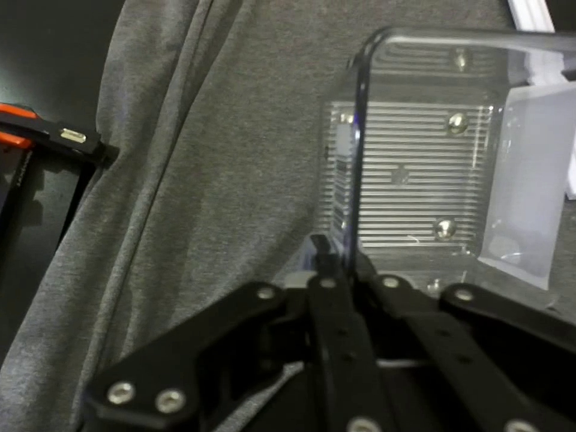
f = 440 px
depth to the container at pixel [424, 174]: 213 mm
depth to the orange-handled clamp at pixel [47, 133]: 292 mm
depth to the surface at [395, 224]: 218 mm
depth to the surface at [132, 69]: 343 mm
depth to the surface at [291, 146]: 338 mm
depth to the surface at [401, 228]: 218 mm
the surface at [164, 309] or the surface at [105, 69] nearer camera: the surface at [164, 309]
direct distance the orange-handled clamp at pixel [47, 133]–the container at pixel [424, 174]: 245 mm
